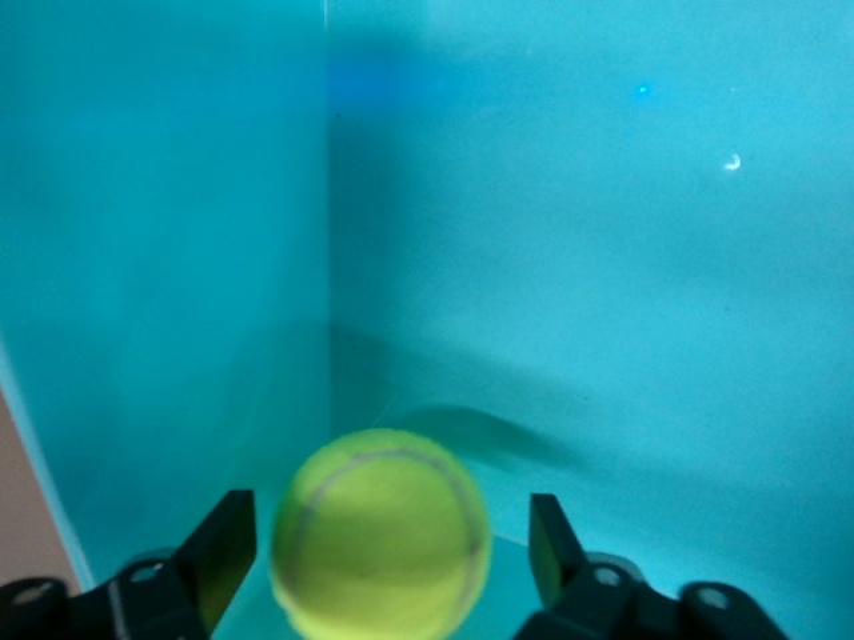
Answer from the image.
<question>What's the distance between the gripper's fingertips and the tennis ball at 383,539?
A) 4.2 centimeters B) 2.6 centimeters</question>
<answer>B</answer>
